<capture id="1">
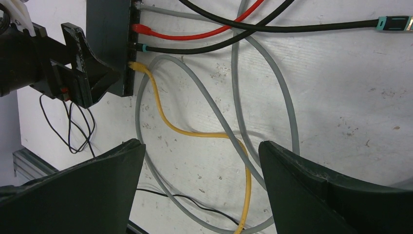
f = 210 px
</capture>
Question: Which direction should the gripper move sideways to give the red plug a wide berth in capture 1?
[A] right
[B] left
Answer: A

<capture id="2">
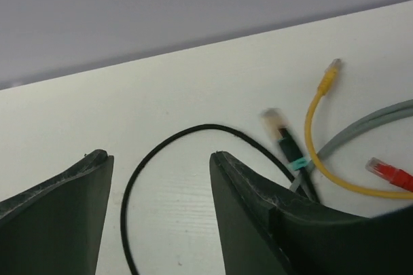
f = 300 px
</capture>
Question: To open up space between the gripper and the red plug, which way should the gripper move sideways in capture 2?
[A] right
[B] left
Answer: B

